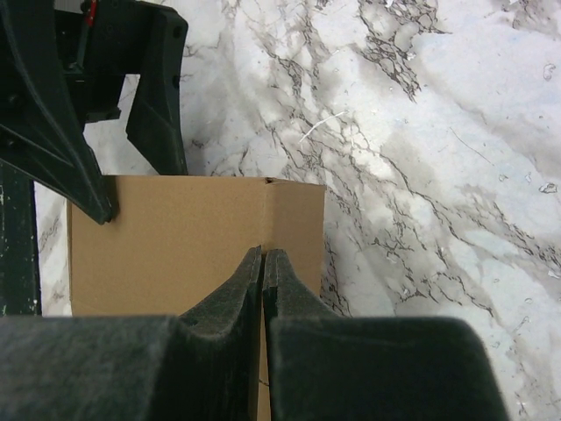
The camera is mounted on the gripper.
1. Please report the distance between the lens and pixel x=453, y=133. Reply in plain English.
It's 23.2 centimetres away.
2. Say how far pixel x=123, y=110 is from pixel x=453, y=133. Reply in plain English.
Around 31.1 centimetres.
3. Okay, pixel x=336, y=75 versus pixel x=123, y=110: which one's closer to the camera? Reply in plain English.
That's pixel x=336, y=75.
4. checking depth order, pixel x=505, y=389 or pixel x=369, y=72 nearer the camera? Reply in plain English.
Pixel x=505, y=389 sits closer.
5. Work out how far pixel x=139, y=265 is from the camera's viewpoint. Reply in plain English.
20.0 centimetres.
